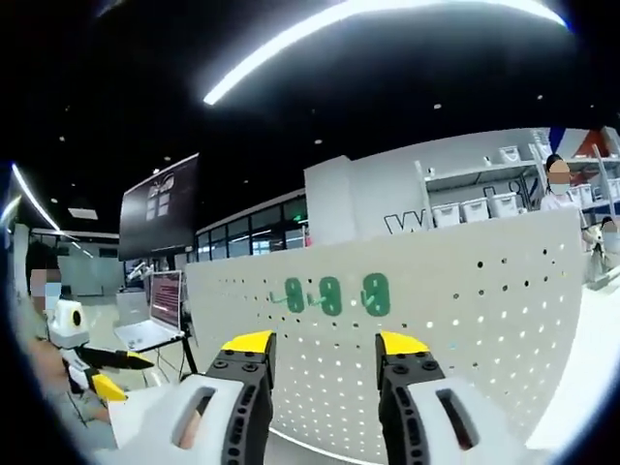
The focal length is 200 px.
What is the Euclidean distance between the spot at pixel column 425, row 255 and the spot at pixel column 246, row 240? Measure in cm. Number only. 489.9
What is the Euclidean distance between the spot at pixel column 419, row 105 and the spot at pixel column 379, row 270? Measure in cm. Number only. 252.6
What is the Euclidean distance between the spot at pixel column 272, row 261 and the spot at pixel column 282, row 301? Measure in cm. Number only. 5.5
